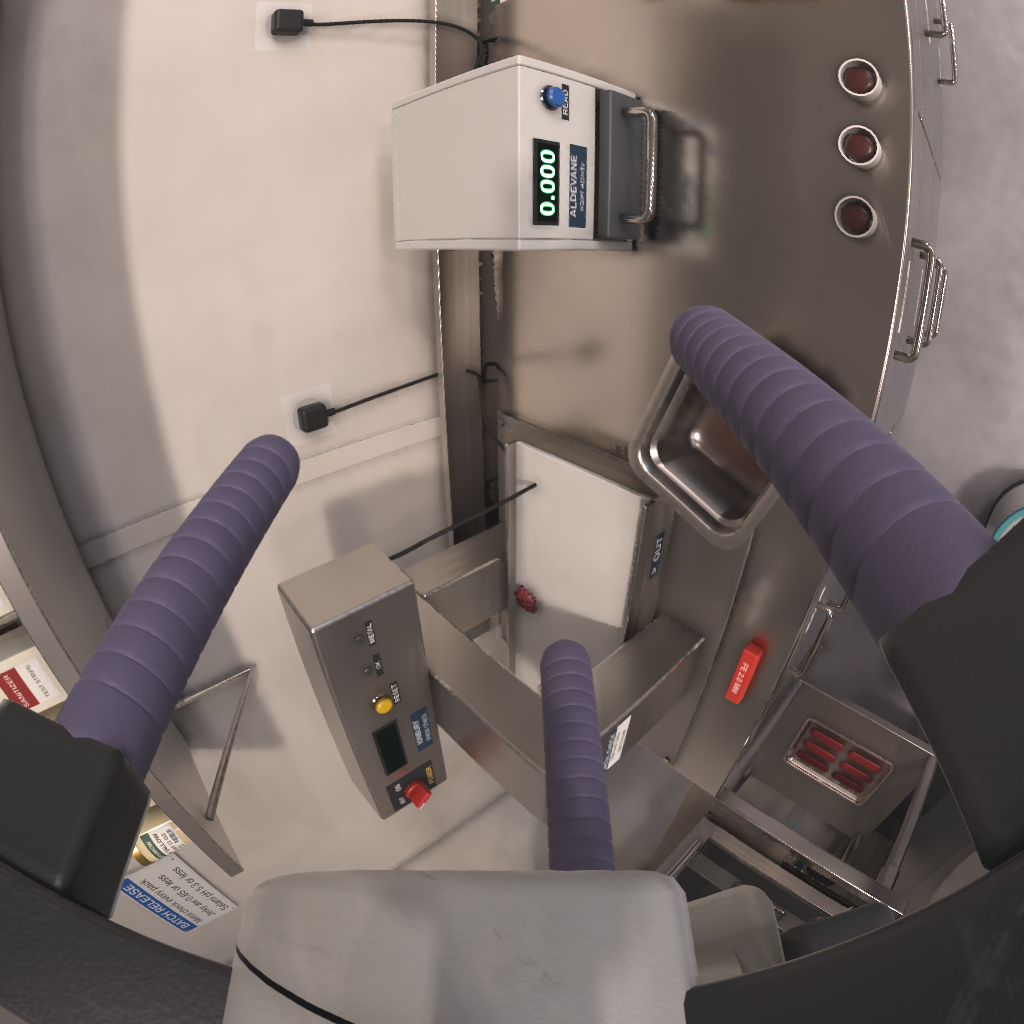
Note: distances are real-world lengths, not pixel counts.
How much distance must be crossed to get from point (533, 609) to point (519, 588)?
0.140 ft

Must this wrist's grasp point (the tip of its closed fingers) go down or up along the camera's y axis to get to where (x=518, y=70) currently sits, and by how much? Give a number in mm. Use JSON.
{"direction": "up", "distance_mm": 397}

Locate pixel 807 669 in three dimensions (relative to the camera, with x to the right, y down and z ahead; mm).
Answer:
(477, 254, 728)

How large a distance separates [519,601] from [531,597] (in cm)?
2.1

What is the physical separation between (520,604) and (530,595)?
0.080 feet

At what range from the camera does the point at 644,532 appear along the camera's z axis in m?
0.61

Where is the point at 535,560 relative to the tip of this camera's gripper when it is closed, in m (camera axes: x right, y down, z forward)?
(0.037, 0.080, 0.670)

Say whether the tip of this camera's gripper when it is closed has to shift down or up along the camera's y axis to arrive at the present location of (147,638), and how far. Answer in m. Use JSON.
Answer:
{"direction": "down", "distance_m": 0.025}

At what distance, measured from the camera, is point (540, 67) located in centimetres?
36.9

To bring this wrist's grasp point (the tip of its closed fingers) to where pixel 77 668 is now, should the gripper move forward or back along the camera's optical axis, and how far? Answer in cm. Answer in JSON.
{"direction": "forward", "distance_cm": 19.3}

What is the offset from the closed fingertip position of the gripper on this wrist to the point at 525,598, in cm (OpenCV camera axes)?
(2.2, 14.4, 69.8)

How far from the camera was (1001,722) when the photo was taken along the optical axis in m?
0.02

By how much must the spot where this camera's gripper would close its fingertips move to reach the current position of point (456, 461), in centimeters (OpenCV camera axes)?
(-9.5, -8.3, 75.8)

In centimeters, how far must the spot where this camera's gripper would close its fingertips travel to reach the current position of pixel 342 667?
45.9

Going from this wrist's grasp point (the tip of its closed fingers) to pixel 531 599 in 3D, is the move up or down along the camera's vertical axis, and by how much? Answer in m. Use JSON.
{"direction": "down", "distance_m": 0.146}

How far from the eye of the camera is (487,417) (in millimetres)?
891

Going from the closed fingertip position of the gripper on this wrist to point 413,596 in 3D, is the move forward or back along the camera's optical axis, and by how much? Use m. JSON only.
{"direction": "forward", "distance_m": 0.420}

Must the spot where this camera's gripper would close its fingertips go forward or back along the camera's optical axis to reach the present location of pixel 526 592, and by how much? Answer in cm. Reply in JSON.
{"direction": "forward", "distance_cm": 70.2}

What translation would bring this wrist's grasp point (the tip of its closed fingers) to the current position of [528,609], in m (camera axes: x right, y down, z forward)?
(0.027, 0.163, 0.699)

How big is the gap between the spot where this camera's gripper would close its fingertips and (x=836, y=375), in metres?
0.46
